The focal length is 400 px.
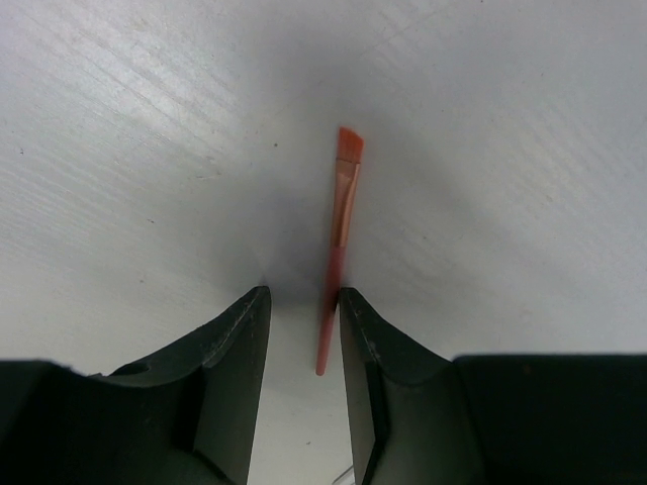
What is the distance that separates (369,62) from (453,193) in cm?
4.9

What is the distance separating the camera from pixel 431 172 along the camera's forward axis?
0.124m

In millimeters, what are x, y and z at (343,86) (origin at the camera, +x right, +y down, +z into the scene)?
(7, -45, 110)

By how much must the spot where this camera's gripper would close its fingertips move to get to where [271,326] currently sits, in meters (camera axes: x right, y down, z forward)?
(-0.014, 0.014, 0.007)

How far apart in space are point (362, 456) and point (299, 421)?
0.395 feet

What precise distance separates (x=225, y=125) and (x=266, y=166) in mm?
17

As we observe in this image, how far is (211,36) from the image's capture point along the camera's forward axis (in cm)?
10.3

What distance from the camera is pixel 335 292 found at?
0.484 ft

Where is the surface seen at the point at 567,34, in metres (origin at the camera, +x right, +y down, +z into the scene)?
(0.067, -0.057, 0.105)

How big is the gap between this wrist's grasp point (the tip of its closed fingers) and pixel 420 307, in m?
0.045

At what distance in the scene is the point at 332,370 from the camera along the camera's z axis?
6.68 inches

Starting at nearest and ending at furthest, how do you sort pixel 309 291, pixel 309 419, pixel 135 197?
pixel 135 197 → pixel 309 291 → pixel 309 419

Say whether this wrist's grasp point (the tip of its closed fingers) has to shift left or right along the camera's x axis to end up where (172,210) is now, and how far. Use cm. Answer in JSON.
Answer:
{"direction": "left", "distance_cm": 4.3}

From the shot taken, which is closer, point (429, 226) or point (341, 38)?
point (341, 38)

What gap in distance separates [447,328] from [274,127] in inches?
4.06

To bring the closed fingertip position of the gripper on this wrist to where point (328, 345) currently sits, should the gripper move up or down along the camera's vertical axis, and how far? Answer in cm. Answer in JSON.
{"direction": "down", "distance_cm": 2.2}

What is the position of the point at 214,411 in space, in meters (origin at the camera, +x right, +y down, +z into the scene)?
(-0.020, 0.031, 0.074)

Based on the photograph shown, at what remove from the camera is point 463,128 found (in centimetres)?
11.7

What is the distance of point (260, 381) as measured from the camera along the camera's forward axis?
5.03 inches

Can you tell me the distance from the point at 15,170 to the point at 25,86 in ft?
0.089

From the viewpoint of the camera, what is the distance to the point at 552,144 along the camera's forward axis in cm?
12.0

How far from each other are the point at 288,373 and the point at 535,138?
12.8 centimetres

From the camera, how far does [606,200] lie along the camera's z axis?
131 mm

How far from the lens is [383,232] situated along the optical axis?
0.443 feet

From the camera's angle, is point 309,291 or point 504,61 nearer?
point 504,61

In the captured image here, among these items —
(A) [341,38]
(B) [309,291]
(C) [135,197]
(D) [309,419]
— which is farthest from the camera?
(D) [309,419]

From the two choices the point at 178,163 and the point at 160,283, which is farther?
the point at 160,283
